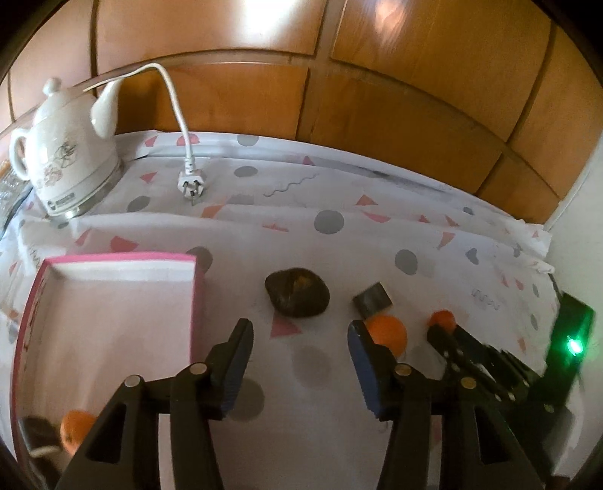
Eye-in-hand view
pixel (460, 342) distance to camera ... 17.1 centimetres
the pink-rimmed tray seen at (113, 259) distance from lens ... 14.7 centimetres
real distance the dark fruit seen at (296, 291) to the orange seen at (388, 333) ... 7.4 centimetres
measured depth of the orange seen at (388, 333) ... 15.1 centimetres
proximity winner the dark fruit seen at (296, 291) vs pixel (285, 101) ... The dark fruit seen at (296, 291)
